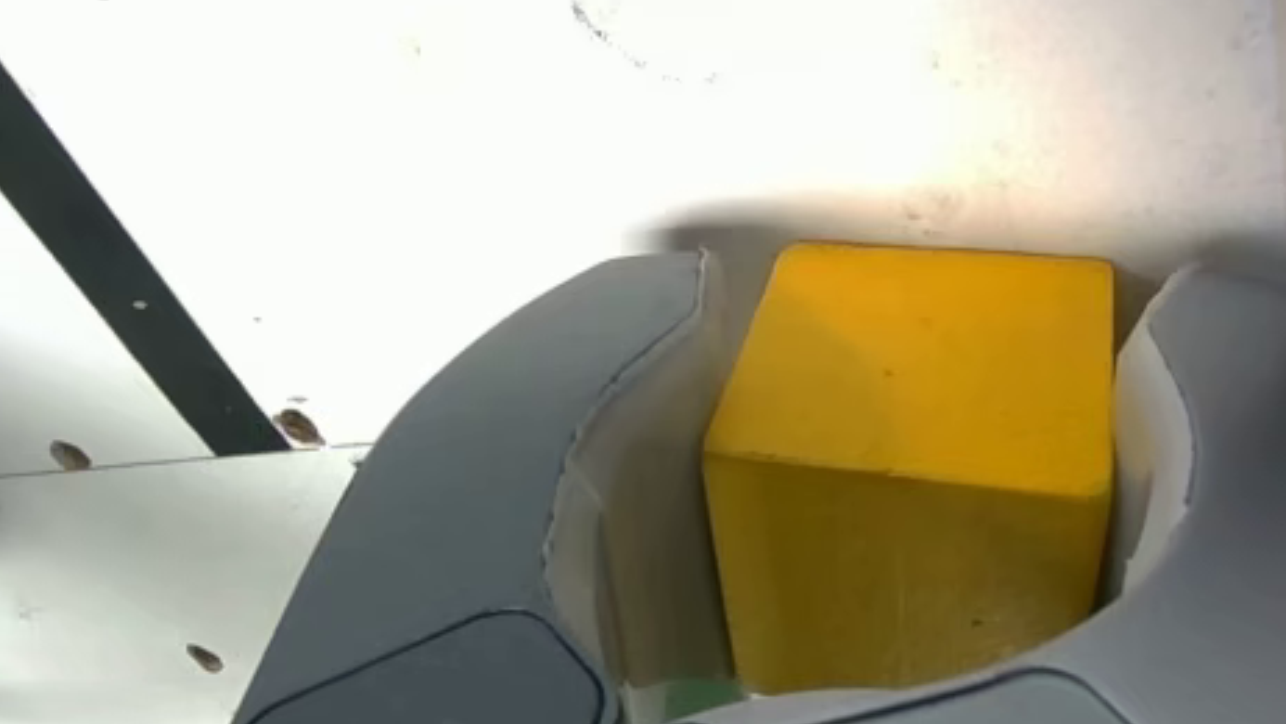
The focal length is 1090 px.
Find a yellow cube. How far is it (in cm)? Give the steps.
Pixel: (908, 438)
Edge pixels: (705, 467), (1108, 475)
Apparent size = √((1108 - 705)² + (475 - 467)²) = 403 px
Physical size ≈ 4.0 cm
Depth = focal length × physical size / apparent size = 1090 × 4.0 / 403 = 10.8 cm
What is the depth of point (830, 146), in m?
0.13
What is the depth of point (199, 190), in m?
0.16
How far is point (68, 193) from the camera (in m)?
0.17
